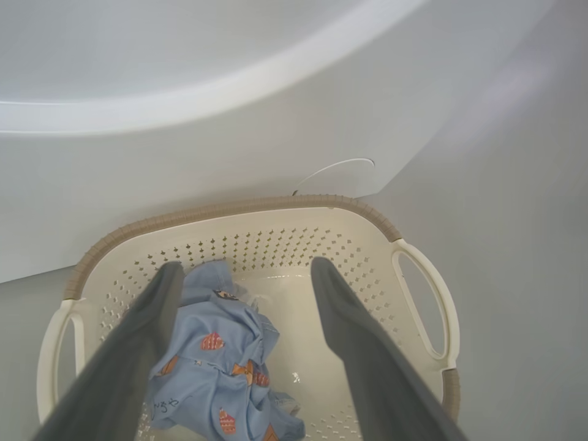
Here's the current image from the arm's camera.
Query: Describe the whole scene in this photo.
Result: Two dark, blurry gripper fingers reach over a cream plastic basket with a tan rim, perforated sides and looped handles. A crumpled blue cloth with orange and red printed designs lies inside it. Around the basket are plain, pale grey surfaces, one with a curved, lighter band.
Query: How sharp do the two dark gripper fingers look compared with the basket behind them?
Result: Blurrier, out of focus
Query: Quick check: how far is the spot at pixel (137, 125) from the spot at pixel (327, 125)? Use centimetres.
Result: 15.1 cm
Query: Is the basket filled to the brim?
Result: No, it's mostly empty
